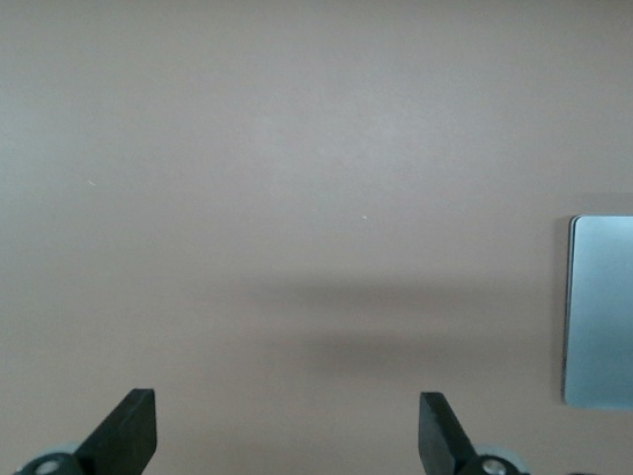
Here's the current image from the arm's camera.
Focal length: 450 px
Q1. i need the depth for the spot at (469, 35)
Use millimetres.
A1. 473

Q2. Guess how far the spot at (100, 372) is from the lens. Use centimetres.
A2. 55.3

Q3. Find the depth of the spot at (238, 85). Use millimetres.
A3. 504

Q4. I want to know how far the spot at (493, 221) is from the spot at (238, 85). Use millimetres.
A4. 321

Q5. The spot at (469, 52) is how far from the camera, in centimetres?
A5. 47.4

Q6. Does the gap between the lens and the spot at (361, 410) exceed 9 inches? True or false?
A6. true

